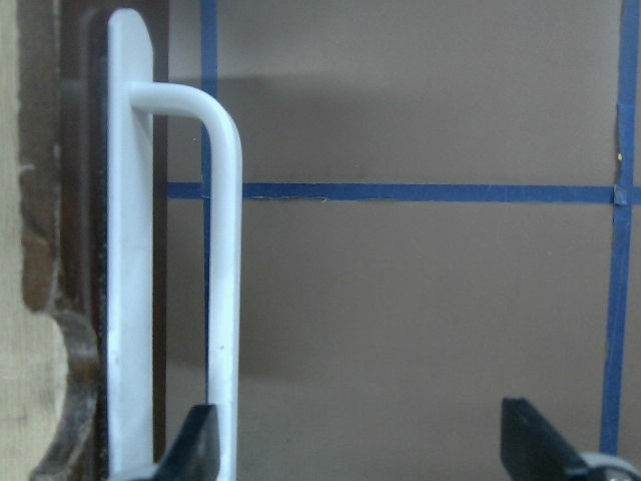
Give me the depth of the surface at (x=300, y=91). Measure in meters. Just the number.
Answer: 0.274
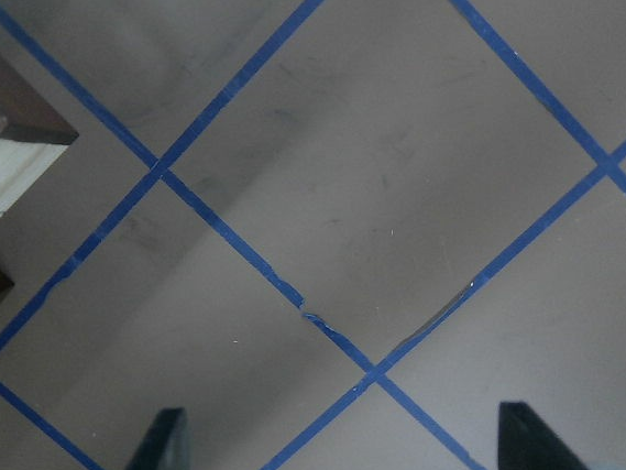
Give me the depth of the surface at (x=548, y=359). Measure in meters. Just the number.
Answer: 0.414
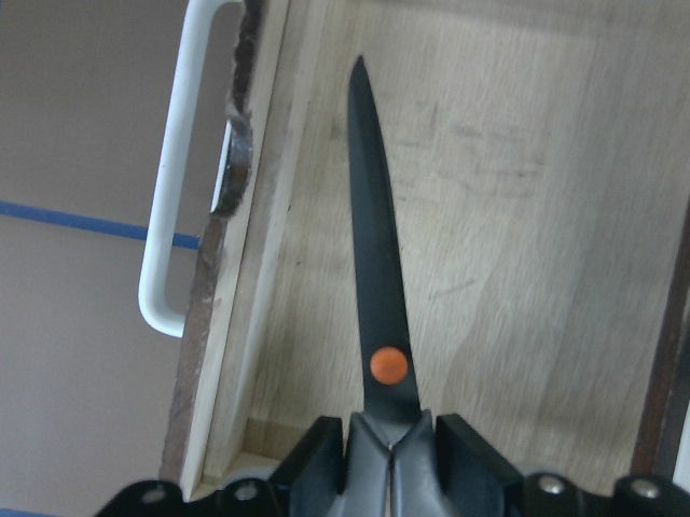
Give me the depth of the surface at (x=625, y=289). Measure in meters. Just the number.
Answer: 0.257
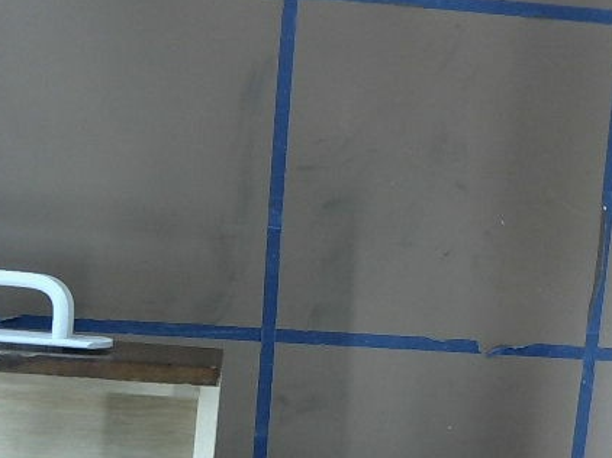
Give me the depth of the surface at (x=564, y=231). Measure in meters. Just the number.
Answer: 0.489
